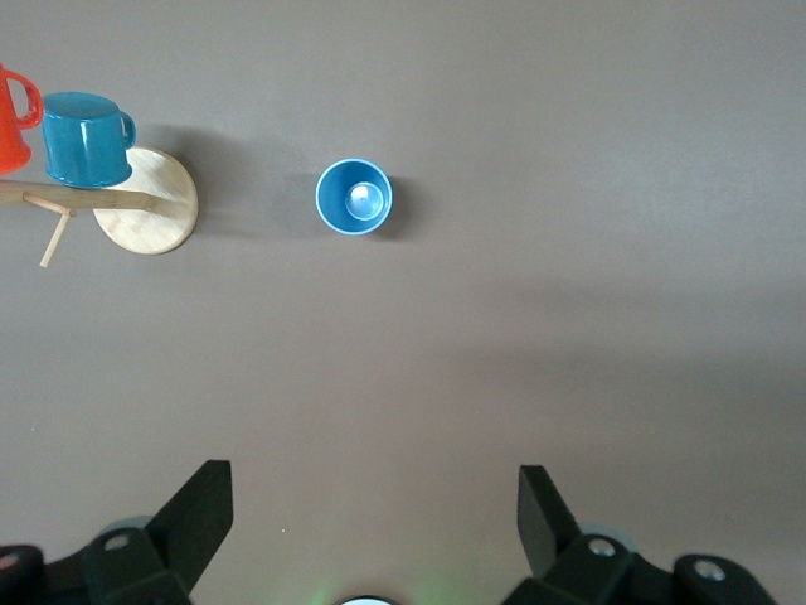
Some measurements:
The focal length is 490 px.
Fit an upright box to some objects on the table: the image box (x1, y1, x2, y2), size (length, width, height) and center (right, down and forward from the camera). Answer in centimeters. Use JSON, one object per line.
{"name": "blue cup", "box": [316, 159, 393, 236], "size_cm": [8.0, 7.8, 8.0], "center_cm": [-5.4, -12.2, 57.0]}

